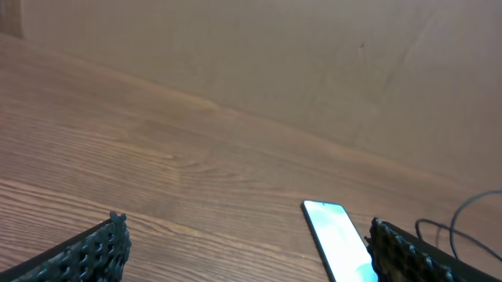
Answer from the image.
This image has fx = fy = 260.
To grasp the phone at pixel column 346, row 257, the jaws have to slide right.
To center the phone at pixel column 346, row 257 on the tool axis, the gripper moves 121 mm to the right and 203 mm down.
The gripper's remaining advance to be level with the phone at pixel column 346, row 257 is 154 mm.
